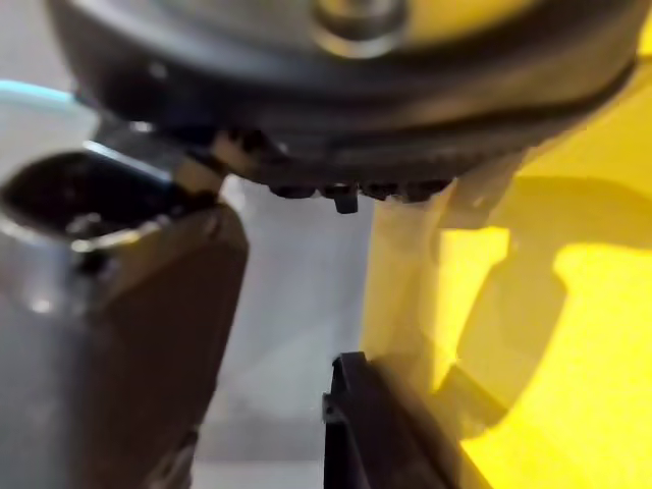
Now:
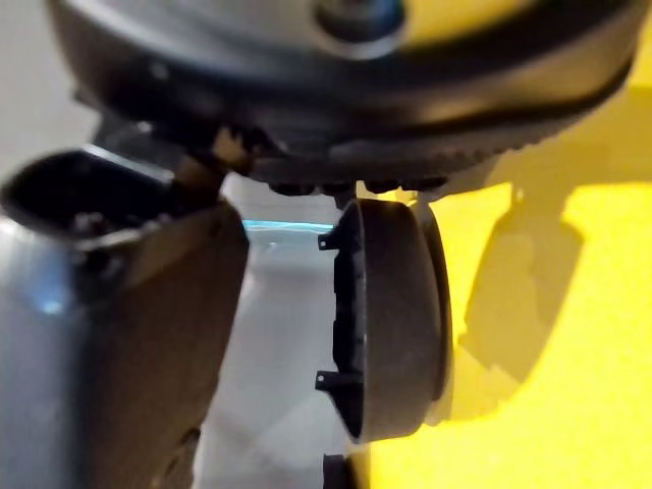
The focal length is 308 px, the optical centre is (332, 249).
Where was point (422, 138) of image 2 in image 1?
on the gripper
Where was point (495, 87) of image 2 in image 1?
on the gripper
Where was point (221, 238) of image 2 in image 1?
on the gripper
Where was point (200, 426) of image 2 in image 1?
on the gripper
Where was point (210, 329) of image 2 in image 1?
on the gripper
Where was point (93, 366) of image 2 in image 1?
on the gripper
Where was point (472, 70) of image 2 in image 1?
on the gripper
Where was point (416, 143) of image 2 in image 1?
on the gripper
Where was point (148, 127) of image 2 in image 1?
on the gripper
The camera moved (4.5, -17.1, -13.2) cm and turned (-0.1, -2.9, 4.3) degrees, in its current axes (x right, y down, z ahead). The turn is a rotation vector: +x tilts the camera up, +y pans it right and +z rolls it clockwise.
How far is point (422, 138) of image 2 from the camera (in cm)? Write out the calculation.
Match in image 1: it moves with the camera, so can't triangulate
Estimated depth ≈ 6.0 cm
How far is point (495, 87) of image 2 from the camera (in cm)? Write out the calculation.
Match in image 1: it moves with the camera, so can't triangulate
Estimated depth ≈ 5.2 cm
